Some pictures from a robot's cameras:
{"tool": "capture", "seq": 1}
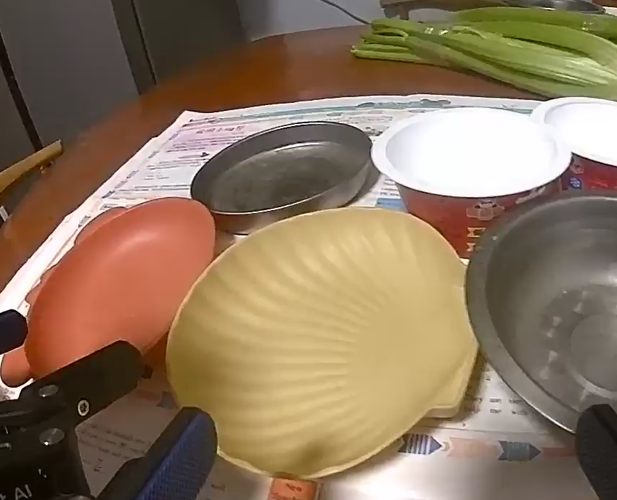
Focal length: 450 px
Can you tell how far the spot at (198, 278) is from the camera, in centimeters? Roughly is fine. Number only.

23

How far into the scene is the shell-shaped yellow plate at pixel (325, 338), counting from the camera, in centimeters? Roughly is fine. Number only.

21

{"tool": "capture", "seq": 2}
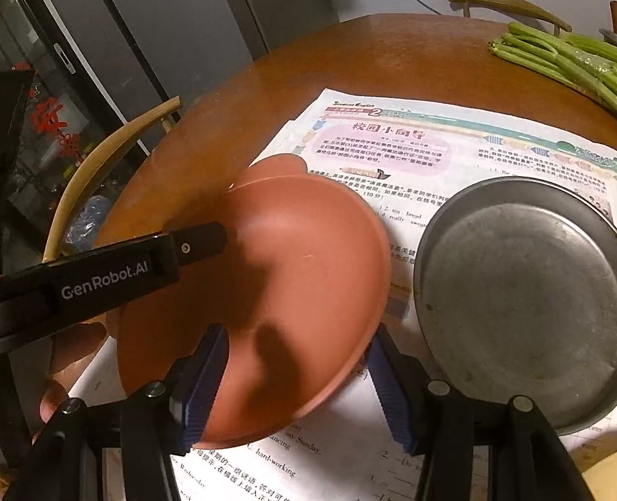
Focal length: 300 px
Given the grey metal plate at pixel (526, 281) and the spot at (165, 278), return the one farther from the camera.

grey metal plate at pixel (526, 281)

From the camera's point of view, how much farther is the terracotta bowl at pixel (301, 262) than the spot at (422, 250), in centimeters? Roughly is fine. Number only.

2

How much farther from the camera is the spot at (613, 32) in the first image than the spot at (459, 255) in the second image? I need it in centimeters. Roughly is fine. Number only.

22

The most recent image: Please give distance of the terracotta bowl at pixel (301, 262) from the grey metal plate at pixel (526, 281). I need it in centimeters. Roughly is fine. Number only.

12

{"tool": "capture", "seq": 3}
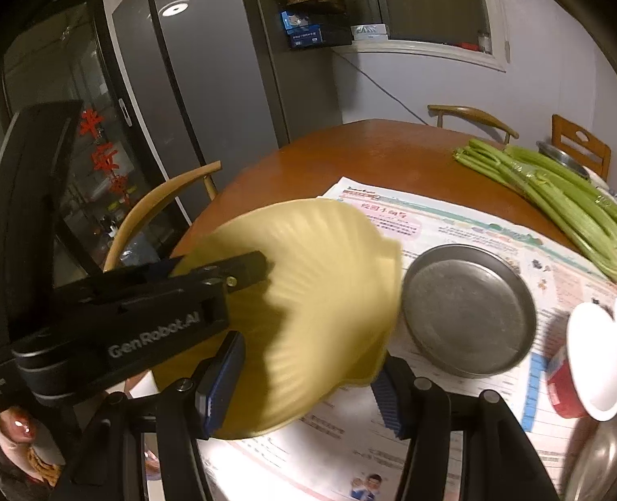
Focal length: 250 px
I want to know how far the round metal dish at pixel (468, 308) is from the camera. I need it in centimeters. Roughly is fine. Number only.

19

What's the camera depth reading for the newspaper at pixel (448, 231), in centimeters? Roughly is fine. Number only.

26

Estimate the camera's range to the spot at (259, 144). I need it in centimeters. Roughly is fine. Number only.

89

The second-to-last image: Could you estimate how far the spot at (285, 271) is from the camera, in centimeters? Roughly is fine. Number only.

15

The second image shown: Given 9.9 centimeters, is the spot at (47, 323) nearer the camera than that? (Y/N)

Y

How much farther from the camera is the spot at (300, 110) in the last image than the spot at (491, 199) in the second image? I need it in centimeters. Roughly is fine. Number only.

78

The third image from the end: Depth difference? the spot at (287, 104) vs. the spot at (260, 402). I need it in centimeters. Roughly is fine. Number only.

29

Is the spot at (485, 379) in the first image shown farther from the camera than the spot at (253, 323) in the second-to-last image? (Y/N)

Y

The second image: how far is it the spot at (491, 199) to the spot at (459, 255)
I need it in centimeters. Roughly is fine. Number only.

4

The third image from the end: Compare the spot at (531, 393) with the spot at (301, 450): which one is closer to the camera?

spot at (531, 393)

